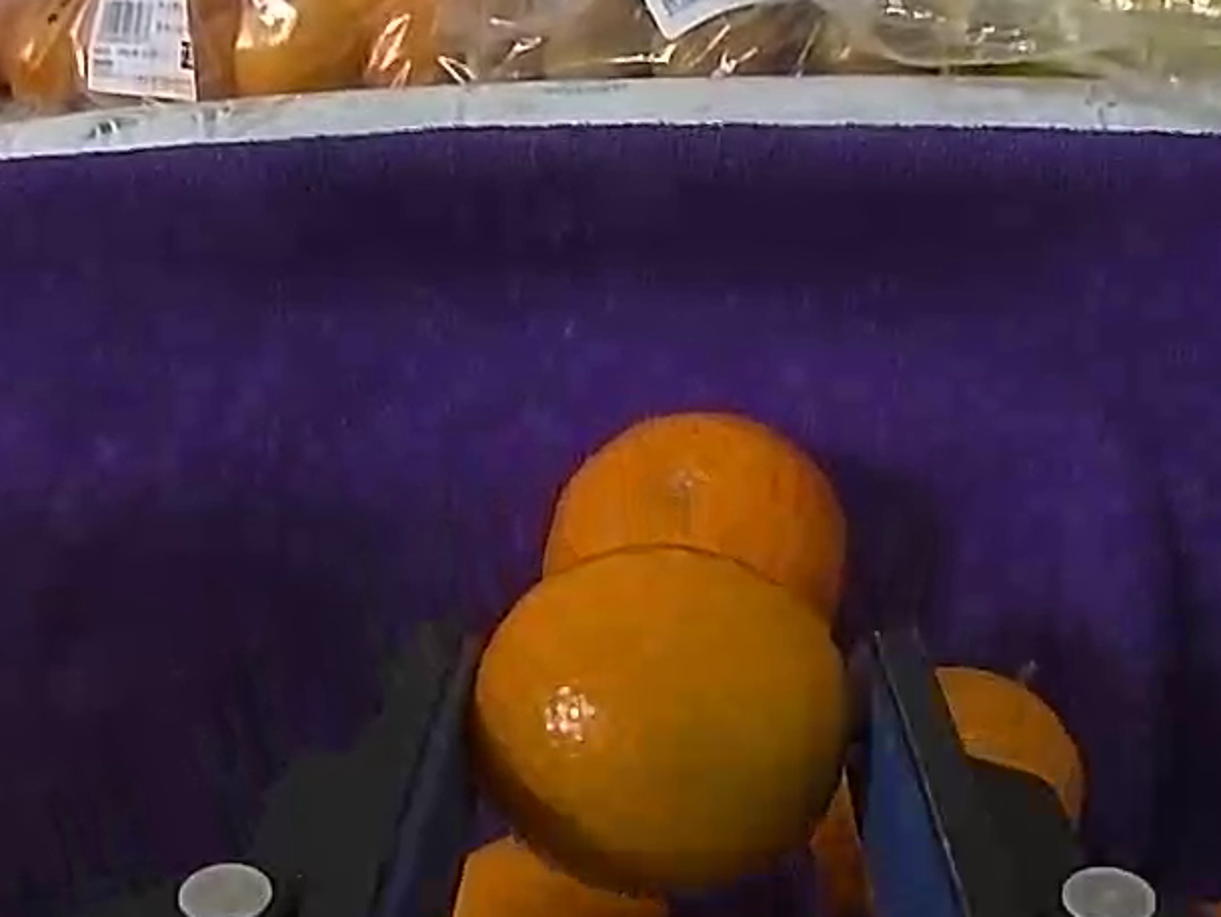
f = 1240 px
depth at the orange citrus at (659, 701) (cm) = 10.3
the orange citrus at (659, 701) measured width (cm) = 3.3
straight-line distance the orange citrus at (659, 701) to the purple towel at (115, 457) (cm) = 16.0
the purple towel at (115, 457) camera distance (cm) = 22.2
